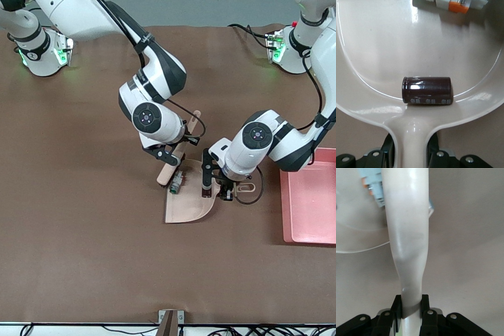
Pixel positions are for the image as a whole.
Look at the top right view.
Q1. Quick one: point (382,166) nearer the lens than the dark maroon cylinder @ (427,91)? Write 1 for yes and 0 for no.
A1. 1

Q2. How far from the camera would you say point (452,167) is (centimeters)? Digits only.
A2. 10.8

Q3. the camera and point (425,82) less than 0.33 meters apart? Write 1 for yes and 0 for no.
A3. 1

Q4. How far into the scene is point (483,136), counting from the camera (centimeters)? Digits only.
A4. 20.4

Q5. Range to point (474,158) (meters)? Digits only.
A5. 0.109

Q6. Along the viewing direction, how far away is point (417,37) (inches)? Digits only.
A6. 7.7

